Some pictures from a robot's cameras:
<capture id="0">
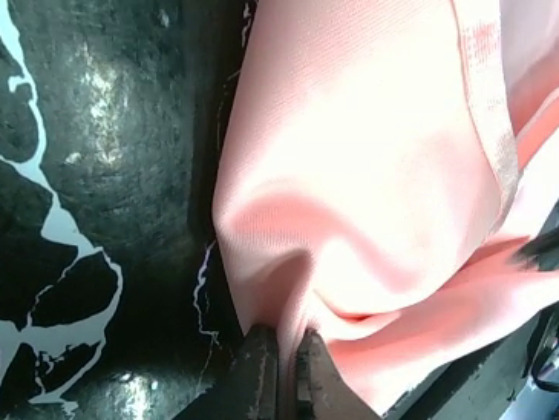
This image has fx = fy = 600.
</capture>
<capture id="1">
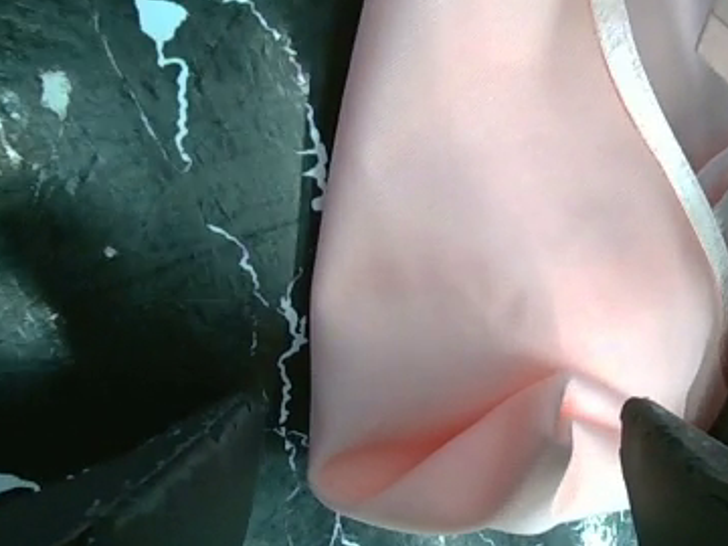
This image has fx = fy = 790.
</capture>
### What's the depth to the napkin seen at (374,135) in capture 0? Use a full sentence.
The range from the camera to the napkin seen at (374,135) in capture 0 is 137 mm.

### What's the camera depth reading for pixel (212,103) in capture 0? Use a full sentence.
Pixel (212,103) in capture 0 sits 113 mm from the camera.

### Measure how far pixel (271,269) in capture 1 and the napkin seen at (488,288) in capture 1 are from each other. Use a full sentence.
The 3D distance between pixel (271,269) in capture 1 and the napkin seen at (488,288) in capture 1 comes to 46 mm.

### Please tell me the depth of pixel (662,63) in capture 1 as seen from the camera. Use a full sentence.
The z-distance from the camera to pixel (662,63) in capture 1 is 209 mm.

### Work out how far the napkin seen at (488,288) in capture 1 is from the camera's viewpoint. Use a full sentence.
The depth at the napkin seen at (488,288) in capture 1 is 167 mm.

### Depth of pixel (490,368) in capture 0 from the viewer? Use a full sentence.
The camera sees pixel (490,368) in capture 0 at a depth of 378 mm.

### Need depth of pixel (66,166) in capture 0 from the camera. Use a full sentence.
The camera's distance to pixel (66,166) in capture 0 comes out to 95 mm.

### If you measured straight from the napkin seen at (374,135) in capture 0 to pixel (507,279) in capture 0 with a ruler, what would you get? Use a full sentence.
The straight-line distance between the napkin seen at (374,135) in capture 0 and pixel (507,279) in capture 0 is 111 mm.

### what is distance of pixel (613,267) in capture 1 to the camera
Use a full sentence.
Measured from the camera, pixel (613,267) in capture 1 is 183 mm away.

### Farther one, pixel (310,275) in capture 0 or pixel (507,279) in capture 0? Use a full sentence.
Of pixel (310,275) in capture 0 and pixel (507,279) in capture 0, the one sitting further away is pixel (507,279) in capture 0.

